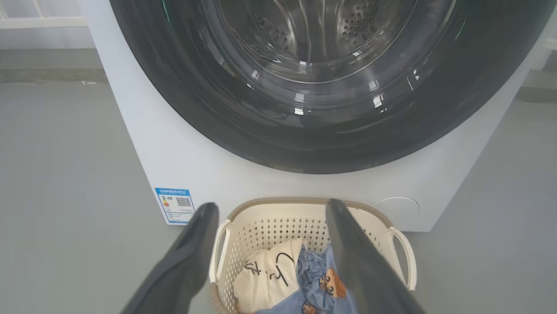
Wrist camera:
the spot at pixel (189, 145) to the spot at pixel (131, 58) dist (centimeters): 15
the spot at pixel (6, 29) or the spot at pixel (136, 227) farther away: spot at pixel (6, 29)
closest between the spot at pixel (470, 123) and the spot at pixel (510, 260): spot at pixel (470, 123)
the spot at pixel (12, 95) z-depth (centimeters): 108
